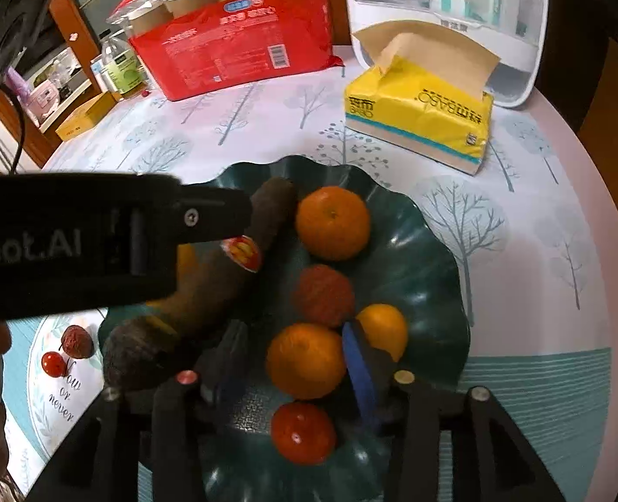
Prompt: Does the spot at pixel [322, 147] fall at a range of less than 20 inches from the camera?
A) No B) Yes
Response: B

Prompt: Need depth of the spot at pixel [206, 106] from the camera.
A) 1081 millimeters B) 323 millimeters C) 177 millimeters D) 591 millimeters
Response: B

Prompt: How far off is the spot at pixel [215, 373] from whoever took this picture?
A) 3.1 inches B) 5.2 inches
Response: A

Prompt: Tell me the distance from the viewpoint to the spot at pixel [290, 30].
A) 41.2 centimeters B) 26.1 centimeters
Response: B

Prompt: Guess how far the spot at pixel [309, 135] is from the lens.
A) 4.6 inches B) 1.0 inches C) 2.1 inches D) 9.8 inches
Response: D

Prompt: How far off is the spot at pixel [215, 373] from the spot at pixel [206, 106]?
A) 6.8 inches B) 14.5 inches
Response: B

